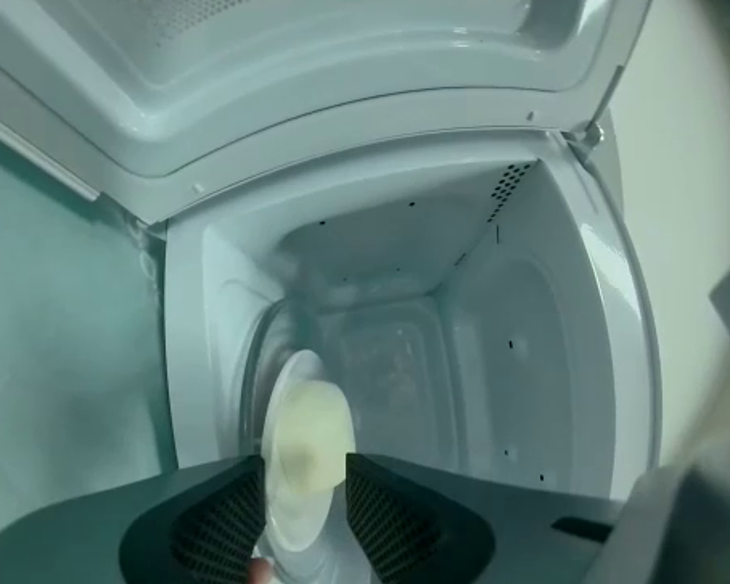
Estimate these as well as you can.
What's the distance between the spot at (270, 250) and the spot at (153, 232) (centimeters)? 7.3 centimeters
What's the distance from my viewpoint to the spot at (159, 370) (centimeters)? 10.3 centimeters
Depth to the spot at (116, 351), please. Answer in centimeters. 7.8 centimeters
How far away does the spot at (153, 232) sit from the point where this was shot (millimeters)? 105 millimeters
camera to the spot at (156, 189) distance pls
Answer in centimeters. 8.6 centimeters
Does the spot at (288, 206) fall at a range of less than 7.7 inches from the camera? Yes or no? yes
